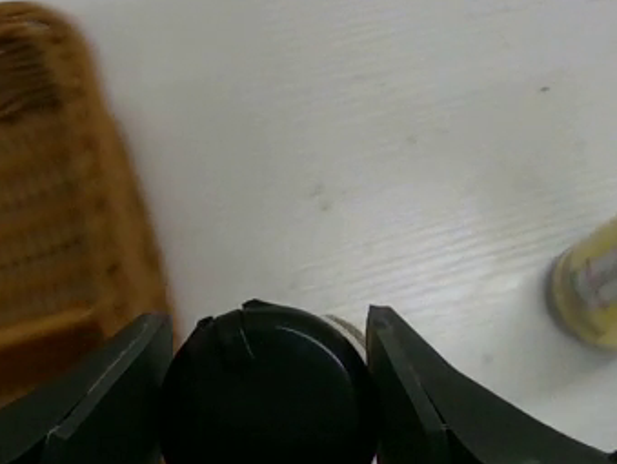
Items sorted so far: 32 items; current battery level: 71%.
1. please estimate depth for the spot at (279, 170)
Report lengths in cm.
~31.1 centimetres
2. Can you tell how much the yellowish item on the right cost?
No, I can't tell its price.
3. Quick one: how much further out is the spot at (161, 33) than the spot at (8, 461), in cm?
~26.1 centimetres
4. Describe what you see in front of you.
I see a pale, lightly marked surface with a brown woven basket on the left, a round black object between dark gripper fingers at the bottom, and a blurry yellowish object at the right edge.
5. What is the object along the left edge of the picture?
It looks like a brown woven wicker basket or tray.
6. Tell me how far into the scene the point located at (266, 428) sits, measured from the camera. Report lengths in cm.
~11.6 centimetres
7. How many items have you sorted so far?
I have sorted 32 items so far.
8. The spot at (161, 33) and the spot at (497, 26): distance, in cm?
~15.4 centimetres
